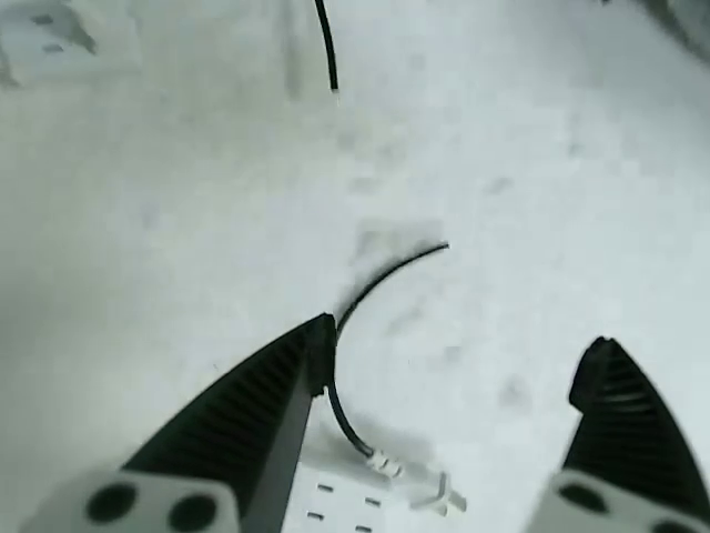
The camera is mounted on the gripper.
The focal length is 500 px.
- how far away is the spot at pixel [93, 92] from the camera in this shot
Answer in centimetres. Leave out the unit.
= 21.3
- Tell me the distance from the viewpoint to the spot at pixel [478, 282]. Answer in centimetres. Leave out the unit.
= 25.5
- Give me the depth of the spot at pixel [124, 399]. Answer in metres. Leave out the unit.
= 0.211
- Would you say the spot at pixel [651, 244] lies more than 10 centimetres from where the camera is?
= Yes.
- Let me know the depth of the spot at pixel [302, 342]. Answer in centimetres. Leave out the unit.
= 12.2
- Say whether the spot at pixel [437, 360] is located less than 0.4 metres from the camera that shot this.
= Yes.
